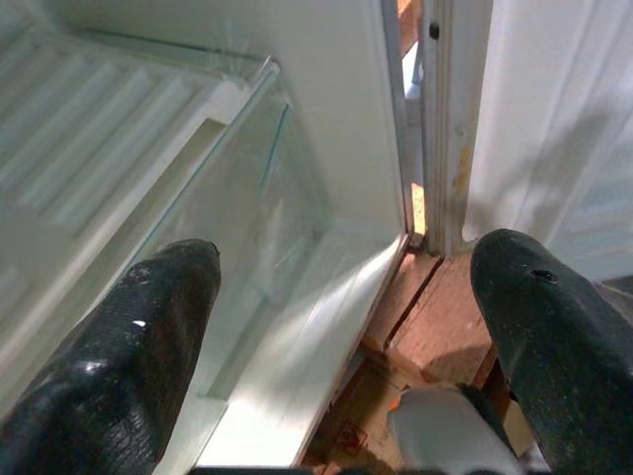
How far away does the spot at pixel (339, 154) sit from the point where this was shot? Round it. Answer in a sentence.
The spot at pixel (339, 154) has a depth from the camera of 35 cm.

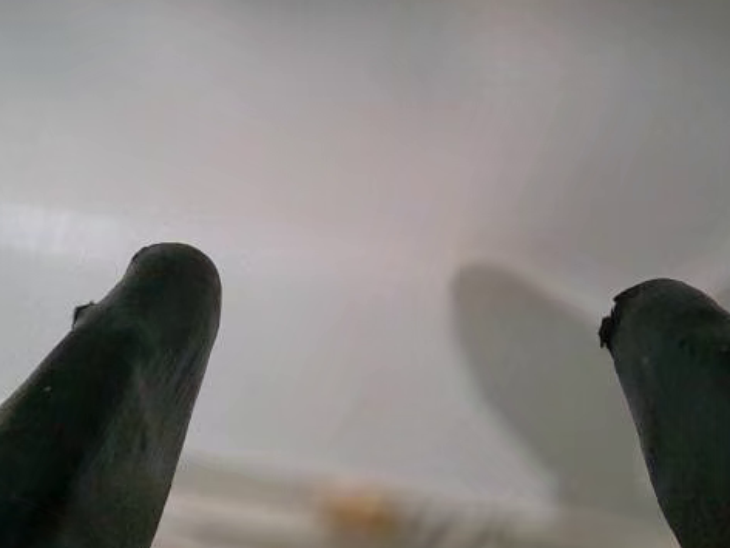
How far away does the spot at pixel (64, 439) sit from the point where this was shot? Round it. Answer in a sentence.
The spot at pixel (64, 439) has a depth from the camera of 6 cm.

